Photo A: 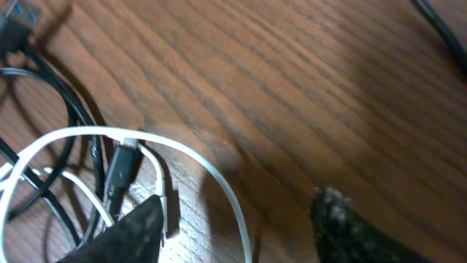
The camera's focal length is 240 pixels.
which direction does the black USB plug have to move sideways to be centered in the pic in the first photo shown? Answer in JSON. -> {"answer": "right"}
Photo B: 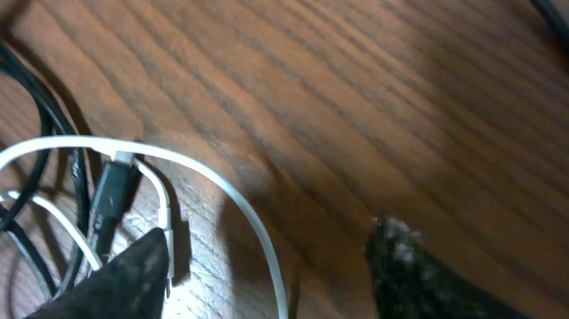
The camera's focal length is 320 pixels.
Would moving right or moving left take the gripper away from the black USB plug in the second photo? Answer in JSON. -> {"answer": "right"}
